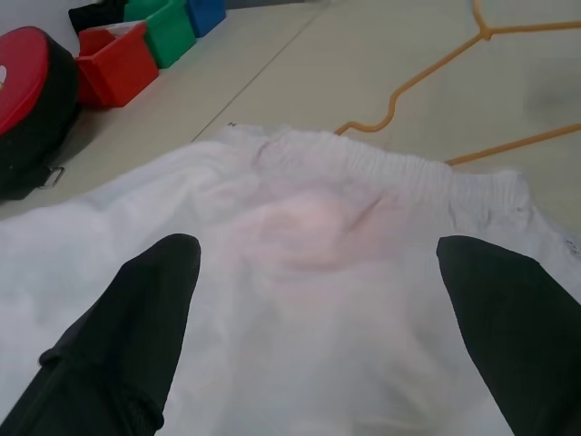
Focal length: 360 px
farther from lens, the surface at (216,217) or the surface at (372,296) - The surface at (216,217)
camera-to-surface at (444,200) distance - 25.0 centimeters
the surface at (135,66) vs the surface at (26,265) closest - The surface at (26,265)
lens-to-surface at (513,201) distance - 24.4 centimeters
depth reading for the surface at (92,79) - 48.2 centimeters
